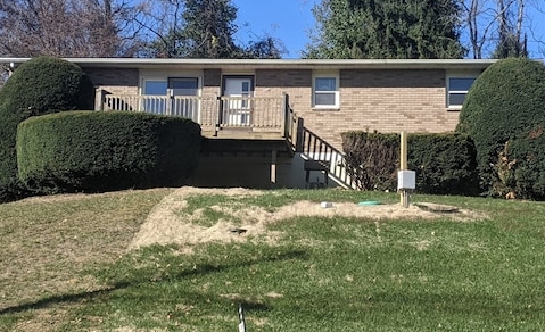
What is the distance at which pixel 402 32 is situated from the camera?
28.9 m

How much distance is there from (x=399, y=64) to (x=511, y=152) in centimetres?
499

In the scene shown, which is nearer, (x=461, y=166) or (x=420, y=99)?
(x=461, y=166)

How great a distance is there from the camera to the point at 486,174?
14832mm

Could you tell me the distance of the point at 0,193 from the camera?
14.4 m

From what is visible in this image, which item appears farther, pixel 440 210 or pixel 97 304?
pixel 440 210

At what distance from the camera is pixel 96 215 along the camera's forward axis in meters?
10.7

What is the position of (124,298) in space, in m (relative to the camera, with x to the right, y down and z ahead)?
(-1.77, 1.58, 7.26)

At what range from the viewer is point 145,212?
10719 mm

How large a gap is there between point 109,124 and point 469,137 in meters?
8.58

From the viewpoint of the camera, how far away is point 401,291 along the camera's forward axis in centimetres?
769

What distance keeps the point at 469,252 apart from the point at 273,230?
2982 millimetres

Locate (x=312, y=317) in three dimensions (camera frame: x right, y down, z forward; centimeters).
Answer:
(44, 168, 681)

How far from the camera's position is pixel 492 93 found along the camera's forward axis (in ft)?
49.7

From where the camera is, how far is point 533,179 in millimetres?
14198

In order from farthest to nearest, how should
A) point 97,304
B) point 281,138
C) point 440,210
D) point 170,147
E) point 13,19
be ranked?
1. point 13,19
2. point 281,138
3. point 170,147
4. point 440,210
5. point 97,304

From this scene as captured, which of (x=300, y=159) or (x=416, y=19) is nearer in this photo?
(x=300, y=159)

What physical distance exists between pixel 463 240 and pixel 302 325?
13.7 feet

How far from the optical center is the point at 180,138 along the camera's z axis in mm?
13561

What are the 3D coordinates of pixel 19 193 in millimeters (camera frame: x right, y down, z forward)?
(-6047, 669, 14382)

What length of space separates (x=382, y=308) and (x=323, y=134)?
1153cm

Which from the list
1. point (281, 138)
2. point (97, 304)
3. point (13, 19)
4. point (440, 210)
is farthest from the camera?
point (13, 19)

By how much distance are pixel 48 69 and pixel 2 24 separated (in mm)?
15470
